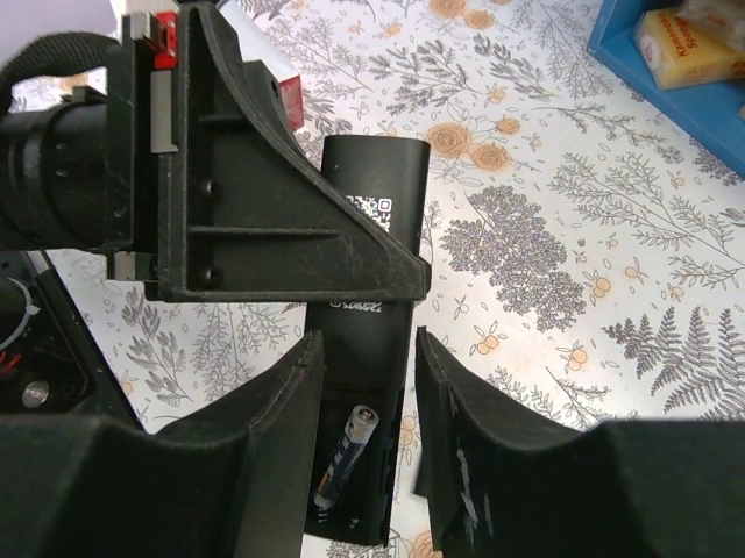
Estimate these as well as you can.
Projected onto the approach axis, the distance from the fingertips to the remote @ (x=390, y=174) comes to 5.1 centimetres.
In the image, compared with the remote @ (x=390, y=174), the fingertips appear lower.
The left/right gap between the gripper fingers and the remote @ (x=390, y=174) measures 0.7 centimetres right.
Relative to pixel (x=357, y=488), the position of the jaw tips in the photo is higher.
